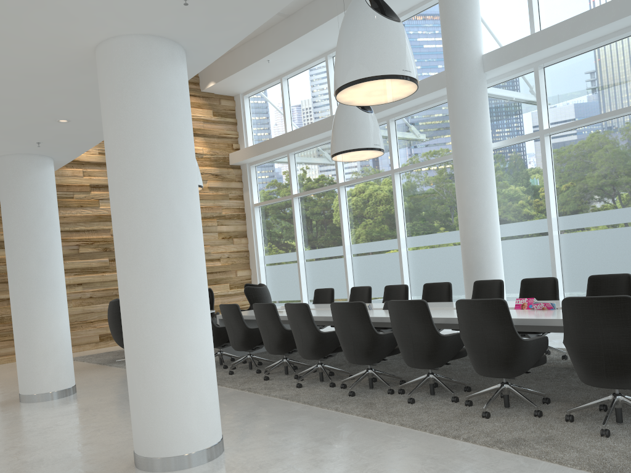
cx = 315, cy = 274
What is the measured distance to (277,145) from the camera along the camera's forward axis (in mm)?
13129

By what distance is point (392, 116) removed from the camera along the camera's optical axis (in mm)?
11039

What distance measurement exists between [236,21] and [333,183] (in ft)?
29.3

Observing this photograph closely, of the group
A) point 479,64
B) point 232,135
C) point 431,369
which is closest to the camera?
point 431,369

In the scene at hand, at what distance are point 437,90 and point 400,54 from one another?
15.6 ft

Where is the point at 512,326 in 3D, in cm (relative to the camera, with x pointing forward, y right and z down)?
(426, 154, 41)

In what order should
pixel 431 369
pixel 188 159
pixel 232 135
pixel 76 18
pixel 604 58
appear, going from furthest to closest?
pixel 232 135 > pixel 604 58 > pixel 431 369 > pixel 188 159 > pixel 76 18

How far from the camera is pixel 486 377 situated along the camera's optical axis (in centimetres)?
581

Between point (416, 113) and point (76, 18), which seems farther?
point (416, 113)

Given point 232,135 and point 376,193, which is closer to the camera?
point 376,193

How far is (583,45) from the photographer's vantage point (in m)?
8.10

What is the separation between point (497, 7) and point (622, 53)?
2.39 m

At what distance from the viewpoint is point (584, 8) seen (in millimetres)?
8215

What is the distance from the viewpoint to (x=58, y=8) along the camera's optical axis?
3.41 m

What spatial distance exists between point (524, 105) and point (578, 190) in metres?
1.74

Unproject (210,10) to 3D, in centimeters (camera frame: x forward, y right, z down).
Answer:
(360, -69, -174)

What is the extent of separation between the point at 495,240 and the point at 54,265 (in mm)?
6602

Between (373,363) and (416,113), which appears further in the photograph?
(416,113)

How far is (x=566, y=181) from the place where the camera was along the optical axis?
8.64 metres

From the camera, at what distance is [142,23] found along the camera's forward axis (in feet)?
12.1

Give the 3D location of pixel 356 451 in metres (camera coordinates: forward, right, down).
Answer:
(3.94, 0.30, 1.27)

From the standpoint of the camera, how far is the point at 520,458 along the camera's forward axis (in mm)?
3511

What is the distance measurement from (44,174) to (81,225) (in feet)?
17.9
